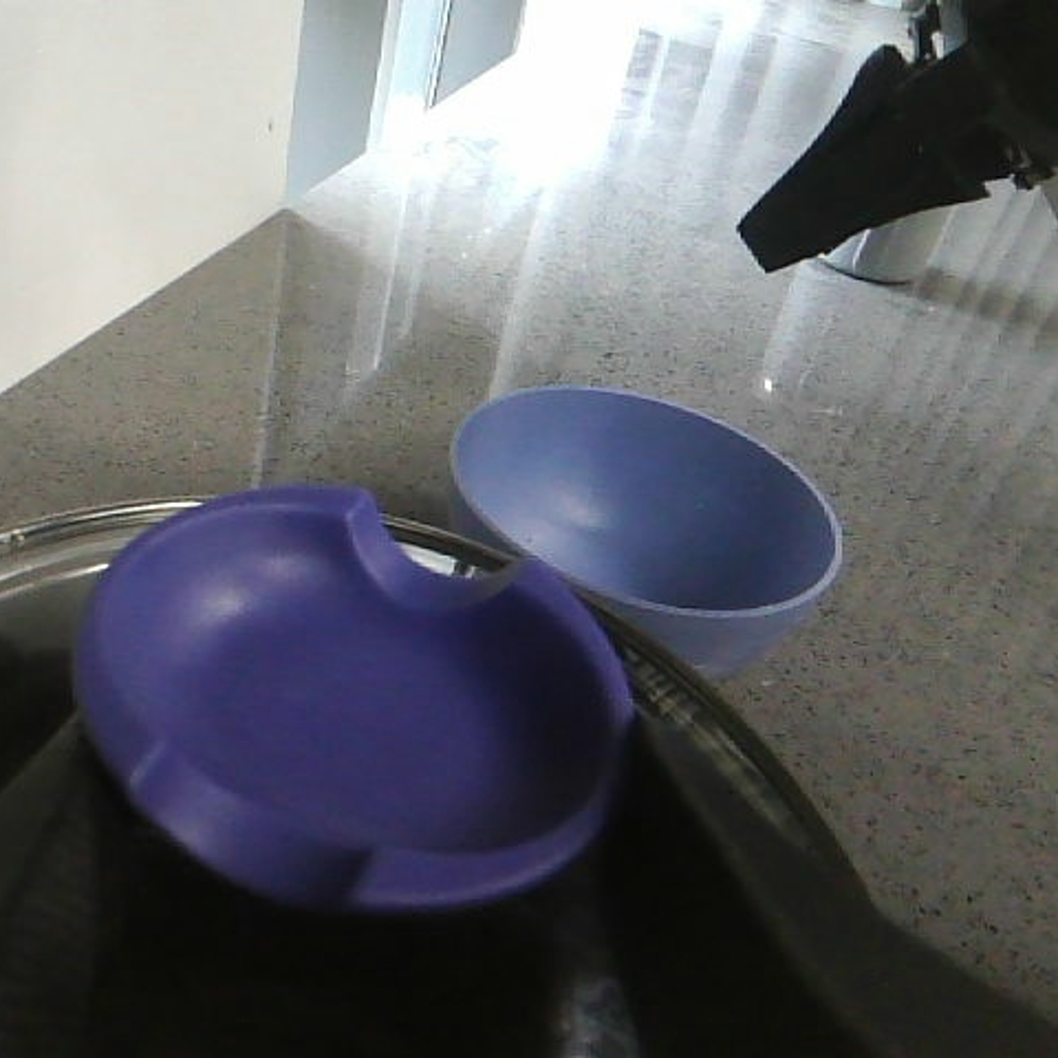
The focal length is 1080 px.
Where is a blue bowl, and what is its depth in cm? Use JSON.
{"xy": [644, 497], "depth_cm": 48.7}
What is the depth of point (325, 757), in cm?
12.1
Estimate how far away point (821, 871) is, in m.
0.085
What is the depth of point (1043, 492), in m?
0.603
